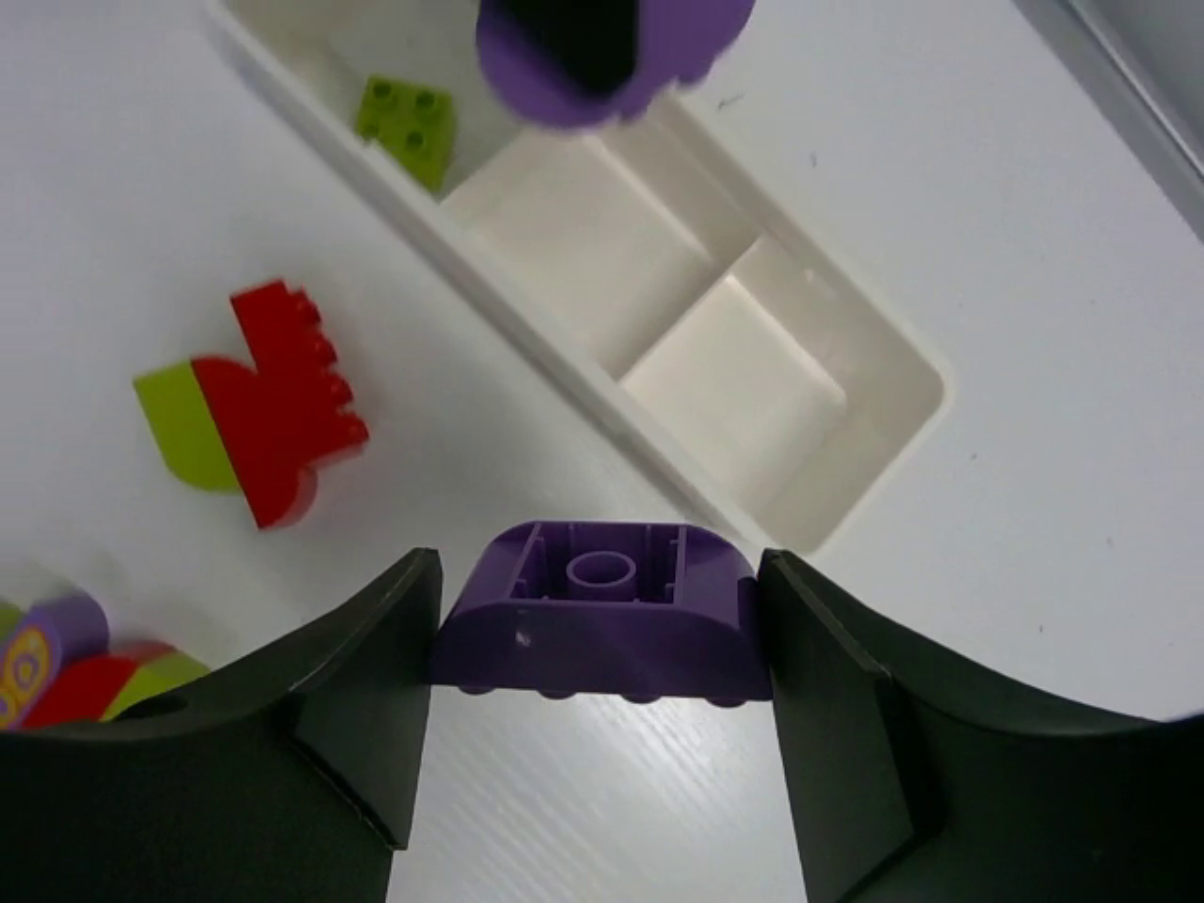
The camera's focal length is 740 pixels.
Input: Report the depth value at the white tray. [centimetres]
Output: 30
Input: Length of the purple brick at (629, 610), in centimetres?
Output: 5
Input: How far into the scene is the purple brick at (629, 610), counting from the camera, in centimetres?
Output: 12
